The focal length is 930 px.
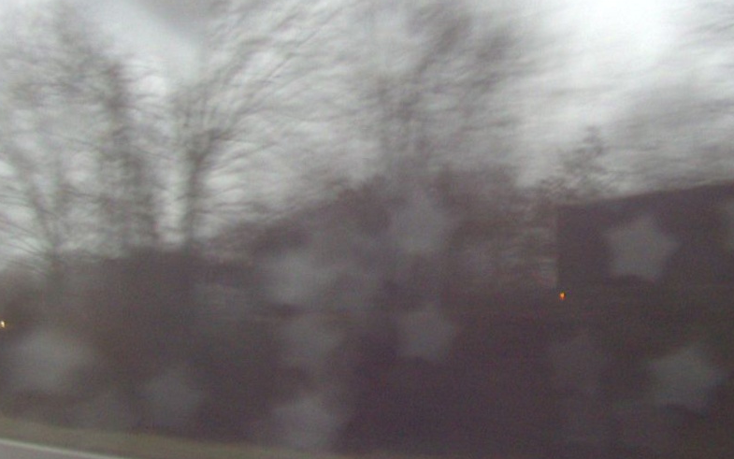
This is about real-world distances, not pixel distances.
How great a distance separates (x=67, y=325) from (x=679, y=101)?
42.1 ft

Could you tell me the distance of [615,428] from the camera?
10.7 meters

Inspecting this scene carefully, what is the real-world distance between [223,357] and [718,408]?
7963 mm

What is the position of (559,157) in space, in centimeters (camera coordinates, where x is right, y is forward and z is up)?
(244, 1188, 86)

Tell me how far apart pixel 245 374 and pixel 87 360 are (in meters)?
5.55

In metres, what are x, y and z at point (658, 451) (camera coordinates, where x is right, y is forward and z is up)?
(3.37, 10.60, -2.50)

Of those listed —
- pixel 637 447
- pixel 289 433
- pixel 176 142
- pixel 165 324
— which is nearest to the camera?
pixel 637 447

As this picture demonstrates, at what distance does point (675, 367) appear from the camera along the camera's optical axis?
10567 mm

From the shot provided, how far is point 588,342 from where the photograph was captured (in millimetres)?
11152

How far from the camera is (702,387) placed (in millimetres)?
10770

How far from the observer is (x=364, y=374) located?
553 inches

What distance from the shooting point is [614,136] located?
13040 mm

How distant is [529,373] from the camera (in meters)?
11.6

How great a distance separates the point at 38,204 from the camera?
106 ft

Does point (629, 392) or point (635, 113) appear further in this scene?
point (635, 113)

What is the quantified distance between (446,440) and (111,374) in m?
6.56

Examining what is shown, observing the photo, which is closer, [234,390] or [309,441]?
[309,441]

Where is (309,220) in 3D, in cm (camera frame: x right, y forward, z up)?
(-116, 1911, 16)

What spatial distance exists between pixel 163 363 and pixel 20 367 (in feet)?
11.8

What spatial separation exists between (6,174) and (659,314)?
83.8ft

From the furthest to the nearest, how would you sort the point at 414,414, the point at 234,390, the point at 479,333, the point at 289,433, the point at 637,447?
the point at 234,390 > the point at 289,433 > the point at 414,414 > the point at 479,333 > the point at 637,447

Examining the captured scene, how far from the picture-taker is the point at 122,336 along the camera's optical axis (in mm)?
16754

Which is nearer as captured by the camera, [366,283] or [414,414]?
[414,414]
